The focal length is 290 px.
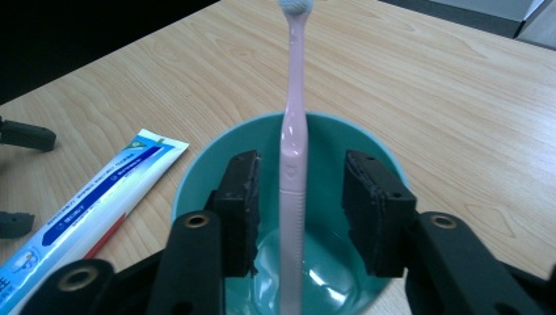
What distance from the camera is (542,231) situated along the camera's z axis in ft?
0.582

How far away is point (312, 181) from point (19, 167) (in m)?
0.304

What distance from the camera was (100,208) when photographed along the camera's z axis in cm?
20.7

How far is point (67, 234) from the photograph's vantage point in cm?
19.2

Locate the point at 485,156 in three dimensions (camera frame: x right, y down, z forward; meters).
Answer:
(0.159, 0.000, 0.216)

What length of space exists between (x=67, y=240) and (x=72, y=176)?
3.84 inches

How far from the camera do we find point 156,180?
238mm

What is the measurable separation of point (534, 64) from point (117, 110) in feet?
1.404

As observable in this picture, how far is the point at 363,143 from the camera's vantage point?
116 mm

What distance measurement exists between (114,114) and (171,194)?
0.144 metres

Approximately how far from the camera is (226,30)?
0.394 m

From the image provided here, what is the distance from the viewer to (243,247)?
0.076 metres

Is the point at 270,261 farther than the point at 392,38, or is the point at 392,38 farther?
the point at 392,38

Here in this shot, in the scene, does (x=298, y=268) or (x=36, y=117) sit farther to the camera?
(x=36, y=117)

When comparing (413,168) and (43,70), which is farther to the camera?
(43,70)

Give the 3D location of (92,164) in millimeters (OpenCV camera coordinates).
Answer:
(-177, 7, 271)

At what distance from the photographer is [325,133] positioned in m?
0.132

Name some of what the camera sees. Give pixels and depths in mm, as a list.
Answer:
- pink toothbrush (291, 141): 97 mm
